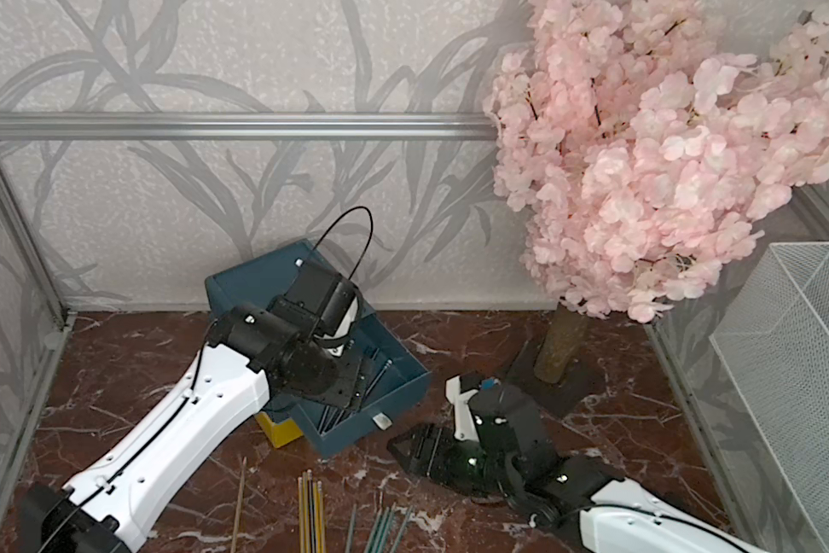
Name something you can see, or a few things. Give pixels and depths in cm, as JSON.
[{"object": "pink artificial blossom tree", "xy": [637, 159], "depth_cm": 62.7}]
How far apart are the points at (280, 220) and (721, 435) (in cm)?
85.8
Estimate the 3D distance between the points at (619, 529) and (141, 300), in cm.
99.7
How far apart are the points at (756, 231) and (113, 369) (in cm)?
98.0
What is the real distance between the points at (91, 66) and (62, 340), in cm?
51.7
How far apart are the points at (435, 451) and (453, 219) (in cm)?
54.6
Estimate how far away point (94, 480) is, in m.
0.477
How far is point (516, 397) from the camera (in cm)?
64.7
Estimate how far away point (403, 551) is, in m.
0.921
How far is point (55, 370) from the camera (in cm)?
115.2
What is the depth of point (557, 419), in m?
1.070
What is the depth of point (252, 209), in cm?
110.4
